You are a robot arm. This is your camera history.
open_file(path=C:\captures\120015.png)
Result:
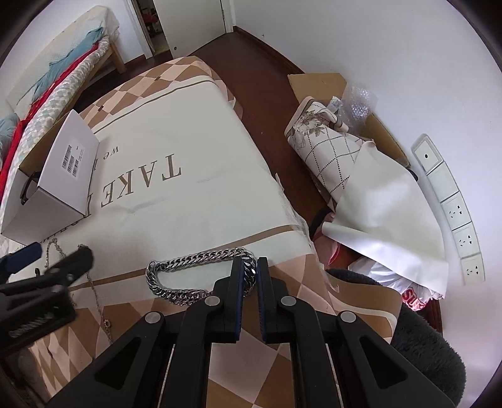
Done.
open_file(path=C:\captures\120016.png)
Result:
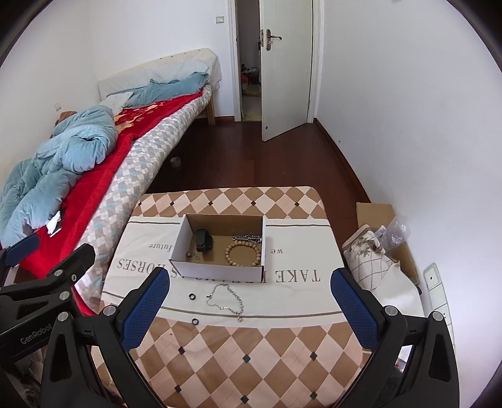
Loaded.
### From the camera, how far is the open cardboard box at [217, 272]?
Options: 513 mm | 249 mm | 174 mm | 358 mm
358 mm

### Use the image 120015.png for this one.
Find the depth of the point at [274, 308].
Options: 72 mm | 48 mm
72 mm

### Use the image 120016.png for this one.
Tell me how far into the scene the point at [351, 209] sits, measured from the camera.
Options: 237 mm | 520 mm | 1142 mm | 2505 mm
1142 mm

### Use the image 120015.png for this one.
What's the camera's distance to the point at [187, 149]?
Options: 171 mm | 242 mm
171 mm

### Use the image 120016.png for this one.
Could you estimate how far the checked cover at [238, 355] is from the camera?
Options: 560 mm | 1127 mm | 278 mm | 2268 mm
278 mm

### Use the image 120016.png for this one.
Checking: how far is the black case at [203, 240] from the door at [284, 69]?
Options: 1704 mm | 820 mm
1704 mm

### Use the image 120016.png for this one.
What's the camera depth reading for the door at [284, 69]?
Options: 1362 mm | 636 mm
1362 mm

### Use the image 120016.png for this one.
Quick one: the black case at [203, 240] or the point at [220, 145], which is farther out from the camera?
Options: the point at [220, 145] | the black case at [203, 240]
the point at [220, 145]

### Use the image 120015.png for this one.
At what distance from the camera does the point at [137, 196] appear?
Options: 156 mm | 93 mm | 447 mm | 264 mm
156 mm

